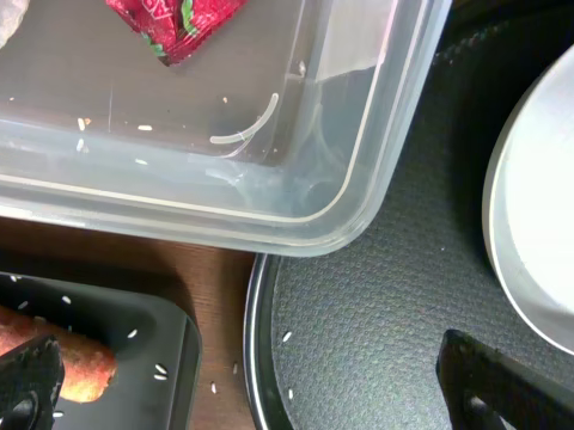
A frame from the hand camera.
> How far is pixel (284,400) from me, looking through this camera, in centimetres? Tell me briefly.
The estimated depth of pixel (284,400) from the camera is 22.3cm.
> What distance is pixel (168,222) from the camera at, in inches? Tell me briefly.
Measured from the camera, pixel (168,222) is 3.9in away.
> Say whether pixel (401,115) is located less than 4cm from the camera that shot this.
No
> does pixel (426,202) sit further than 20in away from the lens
No
